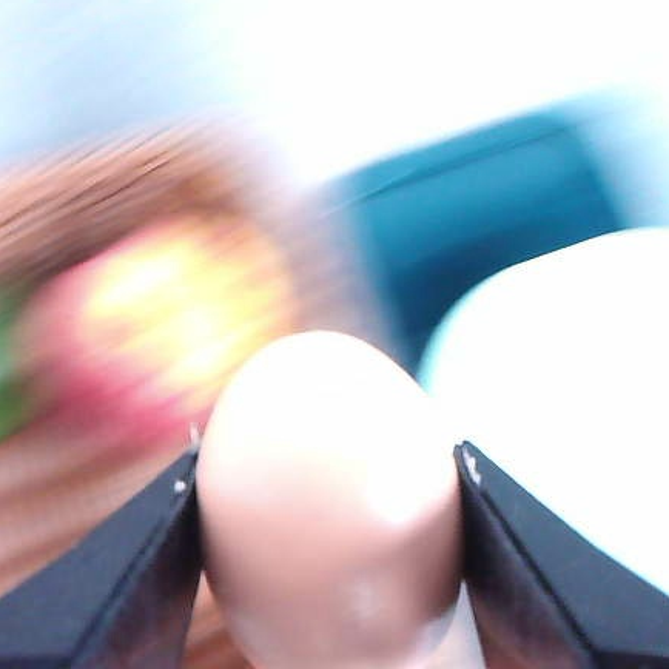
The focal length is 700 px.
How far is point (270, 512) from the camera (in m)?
0.097
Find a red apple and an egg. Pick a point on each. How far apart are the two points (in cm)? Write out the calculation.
Red apple: pixel (137, 336), depth ≈ 22.5 cm
Egg: pixel (329, 506), depth ≈ 9.6 cm
Difference in the image plane ≈ 6.5 cm
Depth difference = 22.5 − 9.6 = 12.9 cm
Straight-line distance = √(difference in the image plane² + depth difference²) = √(6.5² + 12.9²) = 14.4 cm
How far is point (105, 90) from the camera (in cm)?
33.5
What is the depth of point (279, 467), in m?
0.098
